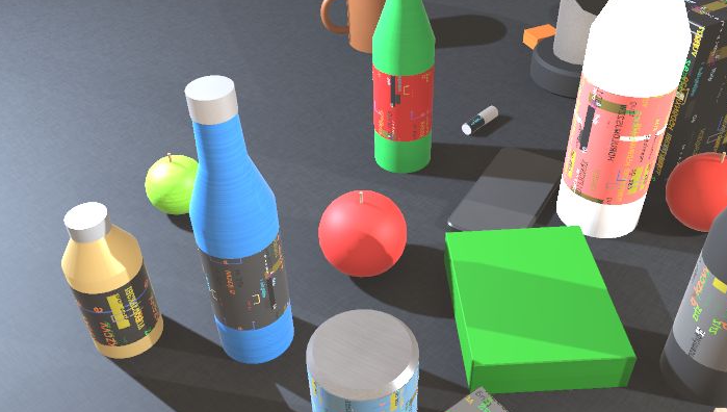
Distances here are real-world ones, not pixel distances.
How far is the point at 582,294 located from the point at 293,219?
28.0cm

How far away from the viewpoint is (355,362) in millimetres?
396

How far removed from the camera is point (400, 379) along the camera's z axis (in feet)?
1.274

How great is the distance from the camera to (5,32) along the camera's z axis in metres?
1.025

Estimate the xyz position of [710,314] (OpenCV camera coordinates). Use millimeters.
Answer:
(229, 72, 463)

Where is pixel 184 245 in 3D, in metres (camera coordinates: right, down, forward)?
(-0.169, 0.037, 0.656)

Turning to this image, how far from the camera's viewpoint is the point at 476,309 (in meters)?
0.538

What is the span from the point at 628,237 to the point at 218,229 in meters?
0.389

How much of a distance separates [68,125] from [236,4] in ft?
1.200

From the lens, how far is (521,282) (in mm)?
558

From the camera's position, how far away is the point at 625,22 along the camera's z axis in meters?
0.529

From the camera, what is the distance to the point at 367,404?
1.259 feet

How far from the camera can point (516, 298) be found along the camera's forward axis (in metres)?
0.546

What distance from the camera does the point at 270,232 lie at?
48.1 centimetres

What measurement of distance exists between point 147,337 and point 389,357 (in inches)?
9.68

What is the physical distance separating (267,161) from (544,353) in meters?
0.376

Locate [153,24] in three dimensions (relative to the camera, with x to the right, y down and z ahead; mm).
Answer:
(-313, -270, 1031)
